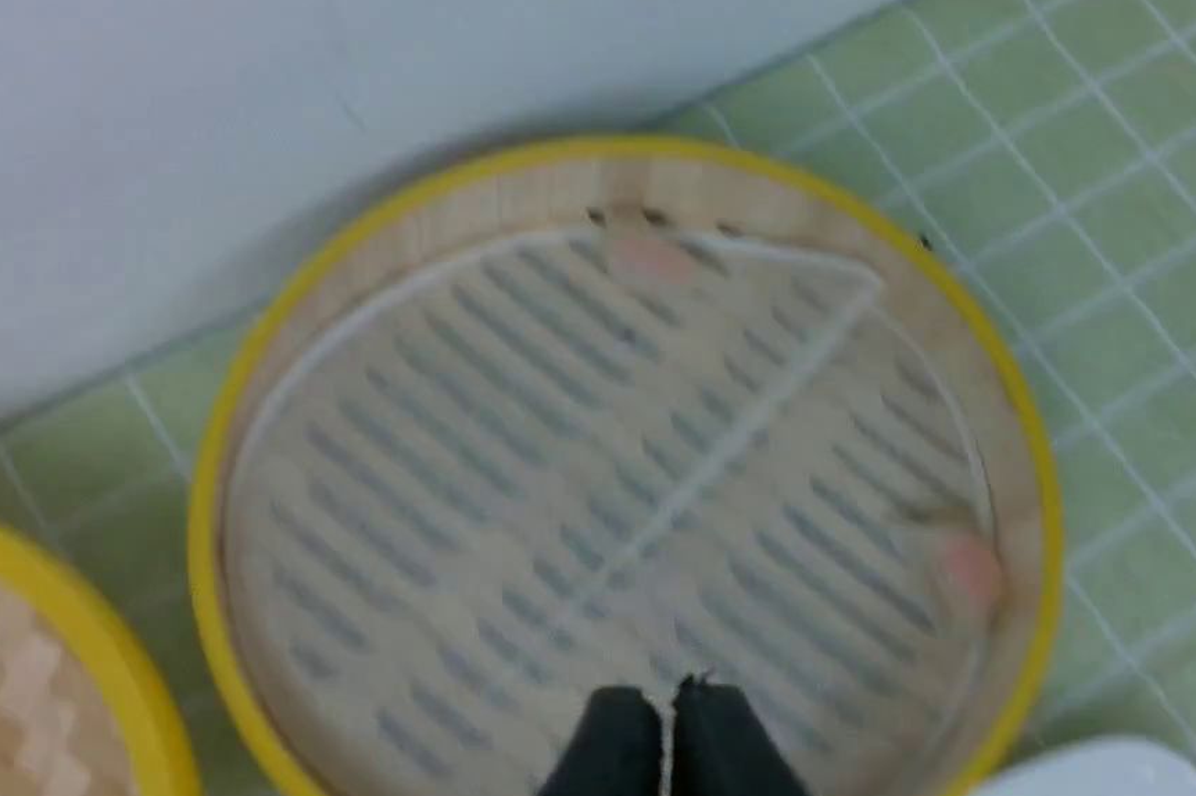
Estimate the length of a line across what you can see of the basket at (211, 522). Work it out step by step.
True size ~ 25.9 cm
Edge pixels: (188, 542), (1055, 480)
Size in the image = sqrt((1055 - 188)**2 + (542 - 480)**2) = 869 px
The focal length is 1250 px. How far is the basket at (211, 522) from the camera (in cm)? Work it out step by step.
Distance = focal length * true size / size in the image = 1250 * 25.9 / 869 = 37.3 cm
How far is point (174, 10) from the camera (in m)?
0.27
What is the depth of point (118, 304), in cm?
38.2
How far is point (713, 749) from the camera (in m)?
0.10
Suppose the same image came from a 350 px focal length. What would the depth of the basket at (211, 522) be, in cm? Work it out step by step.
Distance = focal length * true size / size in the image = 350 * 25.9 / 869 = 10.4 cm
